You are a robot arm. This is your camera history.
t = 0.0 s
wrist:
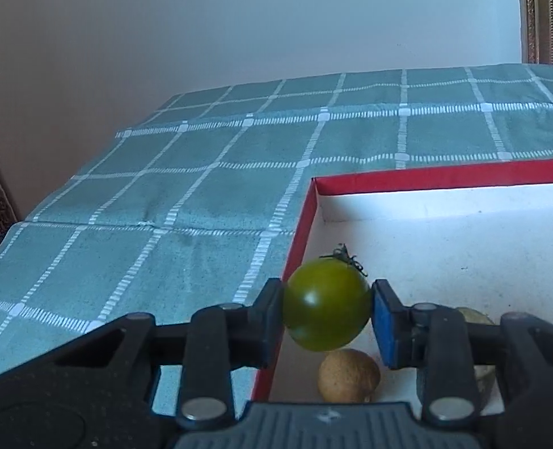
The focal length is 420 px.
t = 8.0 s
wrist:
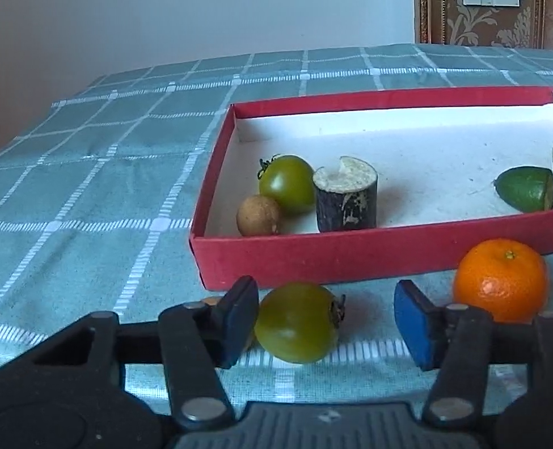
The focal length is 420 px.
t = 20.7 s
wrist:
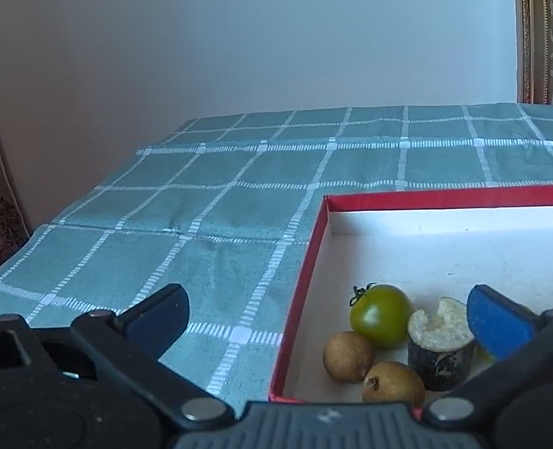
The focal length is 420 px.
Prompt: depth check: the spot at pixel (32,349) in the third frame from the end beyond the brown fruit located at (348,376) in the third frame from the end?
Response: Yep.

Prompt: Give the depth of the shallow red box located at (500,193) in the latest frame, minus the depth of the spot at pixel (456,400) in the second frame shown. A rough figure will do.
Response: 9 inches.

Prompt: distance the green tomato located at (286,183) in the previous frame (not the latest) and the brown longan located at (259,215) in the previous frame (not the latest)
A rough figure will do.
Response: 1 inch.

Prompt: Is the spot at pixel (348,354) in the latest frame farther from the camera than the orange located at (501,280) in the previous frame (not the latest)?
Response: Yep.

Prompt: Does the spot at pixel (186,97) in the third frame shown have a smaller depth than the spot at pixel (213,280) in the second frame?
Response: Nope.

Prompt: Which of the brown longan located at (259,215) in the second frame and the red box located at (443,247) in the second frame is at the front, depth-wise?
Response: The red box.

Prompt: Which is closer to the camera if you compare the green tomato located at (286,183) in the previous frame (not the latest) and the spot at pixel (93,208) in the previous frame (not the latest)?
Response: The green tomato located at (286,183) in the previous frame (not the latest).

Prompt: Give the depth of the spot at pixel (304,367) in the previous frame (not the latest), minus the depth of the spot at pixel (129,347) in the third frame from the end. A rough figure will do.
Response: 3 inches.

